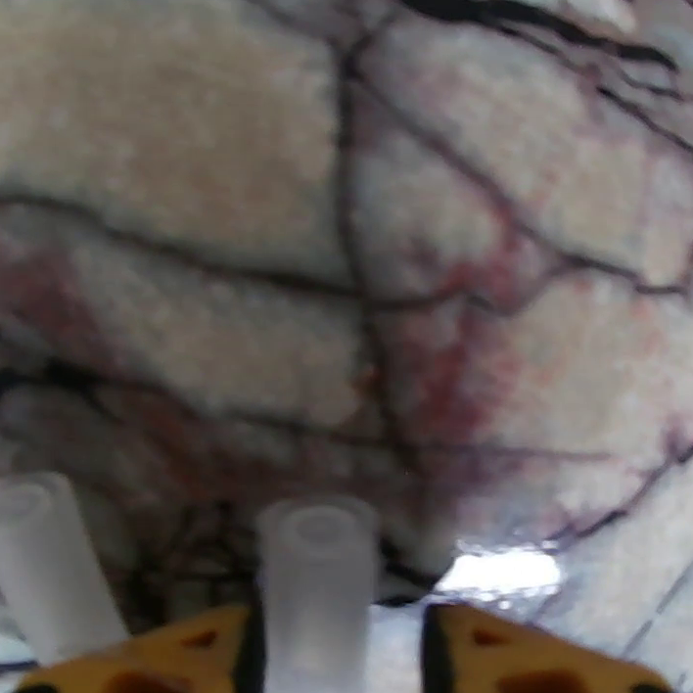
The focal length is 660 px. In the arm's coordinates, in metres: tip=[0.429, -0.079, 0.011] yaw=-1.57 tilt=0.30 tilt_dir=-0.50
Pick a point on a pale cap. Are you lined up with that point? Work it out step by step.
Pale cap: at (317, 599)
Where the gripper would land: (311, 607)
Offset right in the image ≈ 0.000 m
Offset up in the image ≈ 0.009 m
Image right, in the arm's axes = (cos(yaw), sin(yaw)) = (cos(-1.57), sin(-1.57)) = (0.001, -1.000)
Image up, in the arm's axes = (-sin(yaw), cos(yaw)) = (1.000, 0.001)
Move = offset right × image right + offset up × image up = 0.000 × (0.001, -1.000) + 0.009 × (1.000, 0.001) = (0.009, 0.000) m
Goal = tip + move = (0.429, -0.079) + (0.009, 0.000) = (0.438, -0.079) m
Distance to move = √(0.009² + 0.000²) = 0.009 m
Lined up (within 0.02 m)? 0.009 < 0.02, so yes
